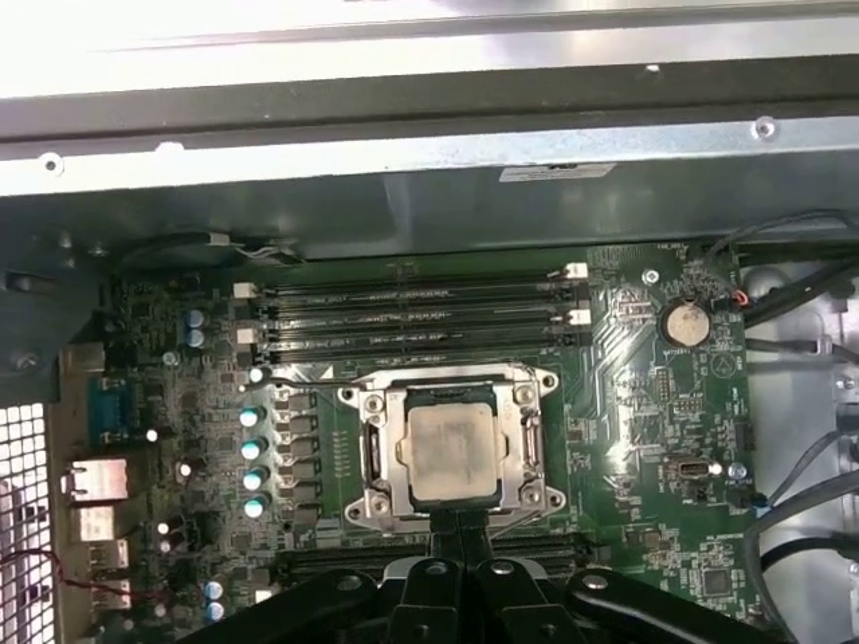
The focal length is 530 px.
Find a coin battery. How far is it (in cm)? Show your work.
Pixel: (685, 324)
Opposite edges: (661, 324), (710, 324)
Size in pixels = 710 - 661 = 49 px
Physical size ~ 2.3 cm
Depth = focal length * physical size / size in pixels = 530 * 2.3 / 49 = 24.9 cm
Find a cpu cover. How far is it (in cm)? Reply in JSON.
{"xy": [377, 458], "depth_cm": 24.3}
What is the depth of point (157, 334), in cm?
24.8
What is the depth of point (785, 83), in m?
0.101
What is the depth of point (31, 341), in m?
0.178
